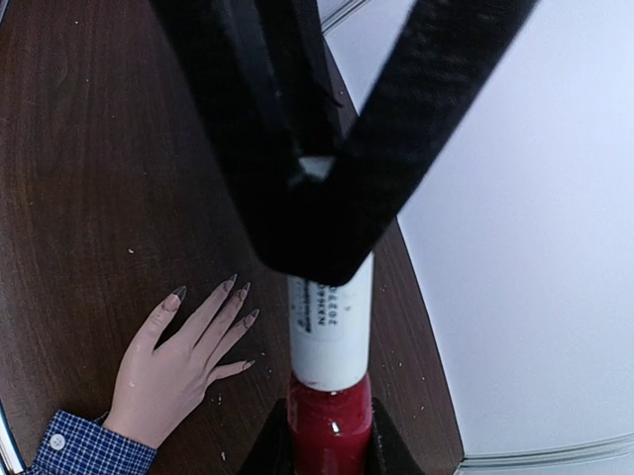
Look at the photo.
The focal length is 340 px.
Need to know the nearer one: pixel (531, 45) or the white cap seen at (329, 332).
That would be the white cap seen at (329, 332).

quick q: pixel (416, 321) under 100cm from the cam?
yes

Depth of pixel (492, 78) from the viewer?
Roughly 57.6cm from the viewpoint.

